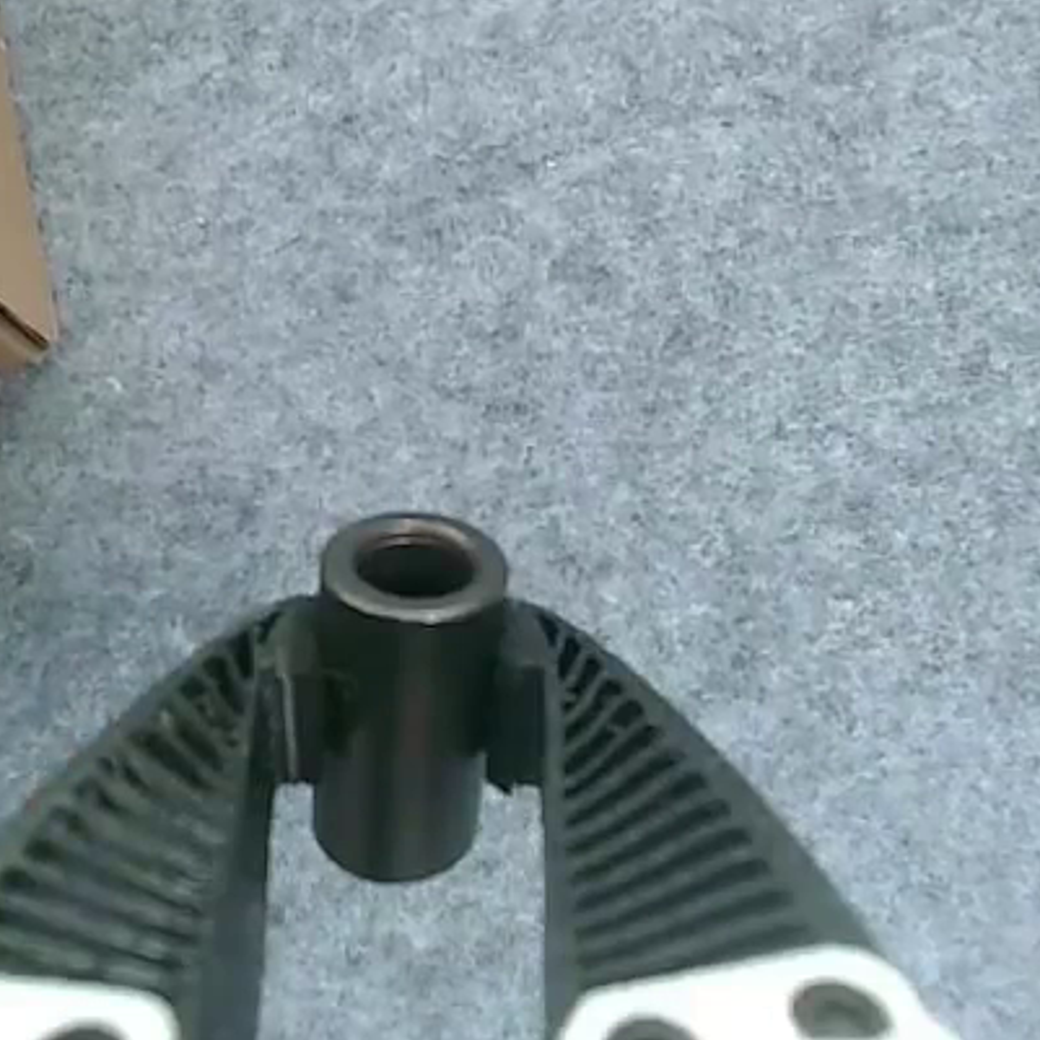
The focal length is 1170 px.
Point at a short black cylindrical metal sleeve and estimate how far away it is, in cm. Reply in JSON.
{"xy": [411, 605], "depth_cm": 11.3}
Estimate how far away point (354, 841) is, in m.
0.125
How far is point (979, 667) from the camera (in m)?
0.185
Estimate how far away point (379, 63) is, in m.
0.224
